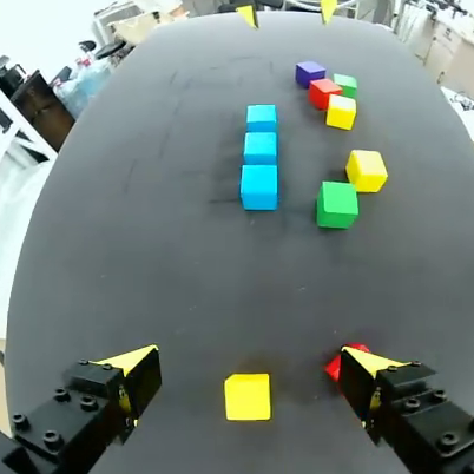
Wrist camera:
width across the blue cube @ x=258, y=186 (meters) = 0.030
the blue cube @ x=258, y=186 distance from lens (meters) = 0.200
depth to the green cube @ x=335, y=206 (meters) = 0.190
